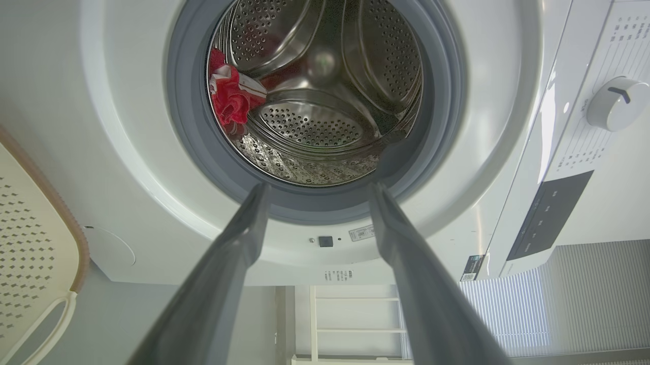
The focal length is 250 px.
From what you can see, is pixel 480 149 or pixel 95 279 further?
pixel 95 279

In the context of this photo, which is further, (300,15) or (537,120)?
(300,15)

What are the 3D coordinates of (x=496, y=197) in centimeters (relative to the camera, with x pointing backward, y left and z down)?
(-32.8, -22.9, 2.9)

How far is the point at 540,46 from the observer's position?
0.768 feet

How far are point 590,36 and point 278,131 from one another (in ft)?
2.062

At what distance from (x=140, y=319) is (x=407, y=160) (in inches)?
27.97

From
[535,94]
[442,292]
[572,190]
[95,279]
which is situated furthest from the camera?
[95,279]

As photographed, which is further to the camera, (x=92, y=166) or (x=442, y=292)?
(x=92, y=166)

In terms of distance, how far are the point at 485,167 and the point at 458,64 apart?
0.137 meters

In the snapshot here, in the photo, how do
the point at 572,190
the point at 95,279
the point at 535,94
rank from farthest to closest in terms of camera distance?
the point at 95,279
the point at 572,190
the point at 535,94

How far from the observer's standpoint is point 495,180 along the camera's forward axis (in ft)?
1.026

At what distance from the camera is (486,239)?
1.212 ft

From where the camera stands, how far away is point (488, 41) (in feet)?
0.812

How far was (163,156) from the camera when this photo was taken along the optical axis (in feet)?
1.128

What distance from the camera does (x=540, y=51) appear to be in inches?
9.30

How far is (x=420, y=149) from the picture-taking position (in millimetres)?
316

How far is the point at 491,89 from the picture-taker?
271 mm

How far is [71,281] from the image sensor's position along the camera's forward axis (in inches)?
12.87

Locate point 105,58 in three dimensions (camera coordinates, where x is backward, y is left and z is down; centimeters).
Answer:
(-27.5, 24.8, -13.4)

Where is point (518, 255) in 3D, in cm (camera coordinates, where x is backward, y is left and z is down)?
(-39.4, -31.3, 12.8)

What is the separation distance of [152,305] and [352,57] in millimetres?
803

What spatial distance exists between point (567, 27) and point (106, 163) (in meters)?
0.548

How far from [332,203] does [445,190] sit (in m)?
0.162
